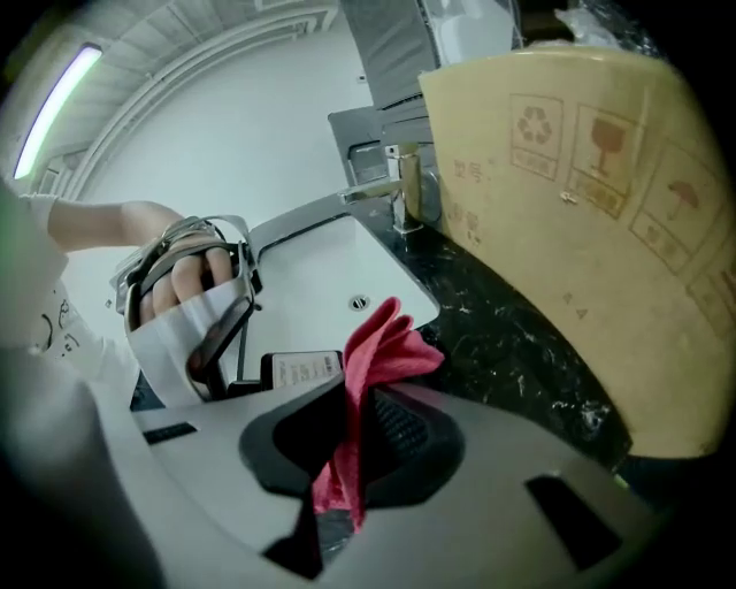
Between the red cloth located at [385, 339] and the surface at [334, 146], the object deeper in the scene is the surface at [334, 146].
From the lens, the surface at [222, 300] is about 88 millimeters away.
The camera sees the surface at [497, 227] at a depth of 182 millimeters.
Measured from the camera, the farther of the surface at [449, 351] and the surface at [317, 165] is the surface at [317, 165].
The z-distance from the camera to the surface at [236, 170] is 1485 millimeters.
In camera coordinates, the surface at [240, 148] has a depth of 1354 millimeters.
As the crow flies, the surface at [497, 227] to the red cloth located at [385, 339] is 212 millimeters.
